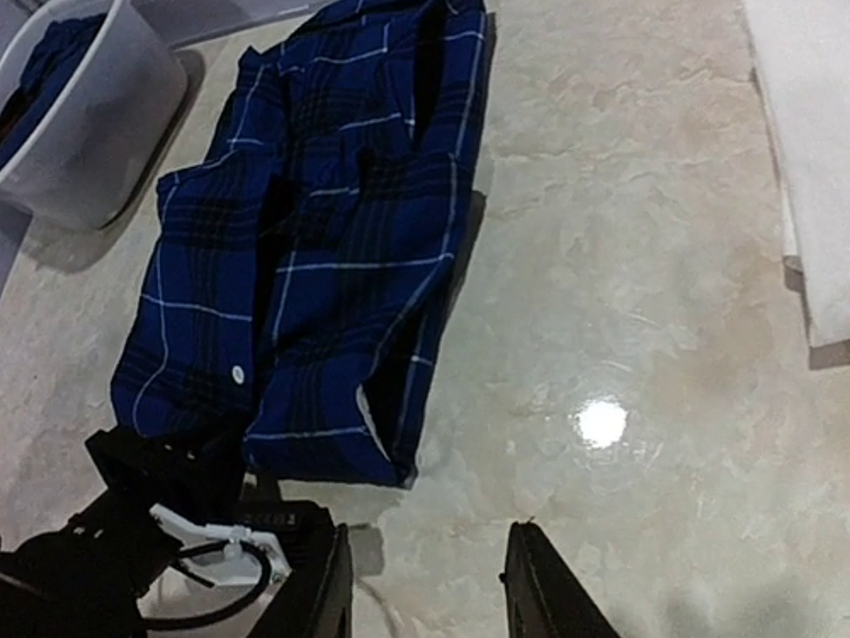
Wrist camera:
Left/right offset of the plaid shirt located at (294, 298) with respect to the end effector?
It's 0.081 m to the left.
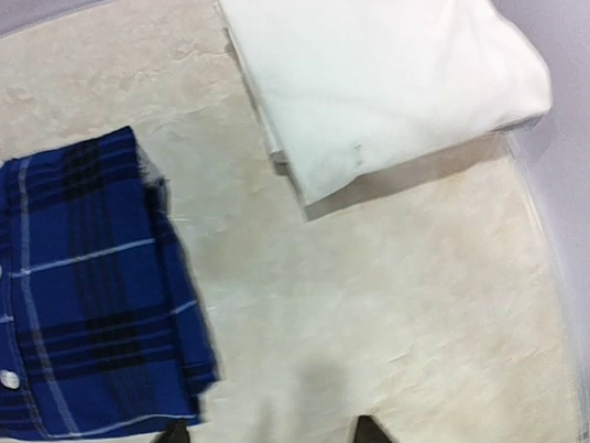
Left/right offset of the plaid shirt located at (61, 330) with respect to the end effector?
It's 0.140 m to the left.
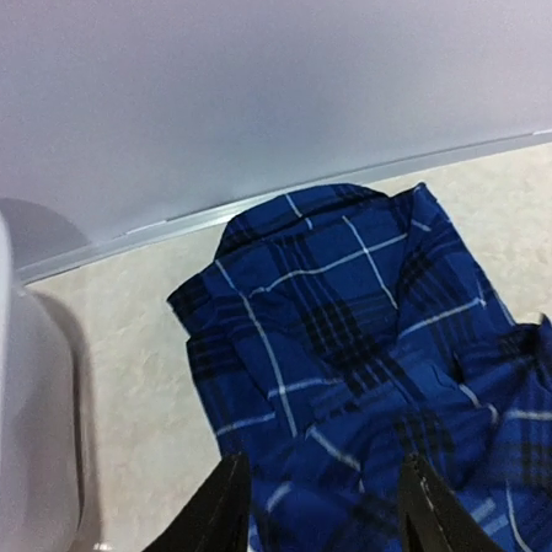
Left/right offset of the plaid shirt located at (354, 344) with respect to the end effector?
It's 0.023 m to the right.
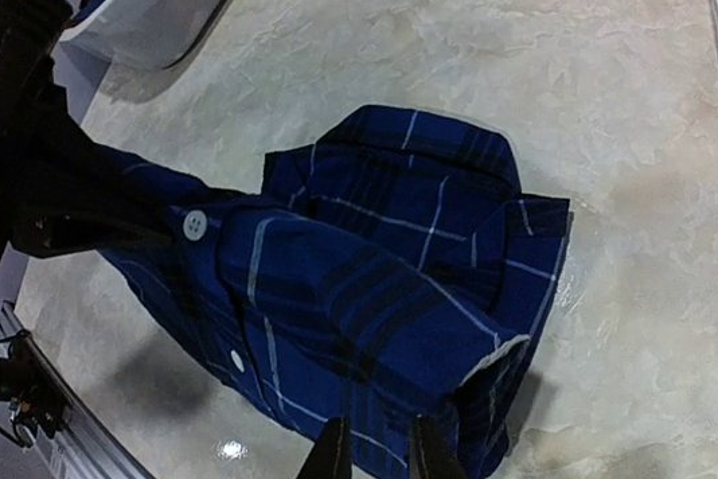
Left/right offset of the small white button located at (196, 218) with respect to the end effector?
It's 0.075 m to the left.
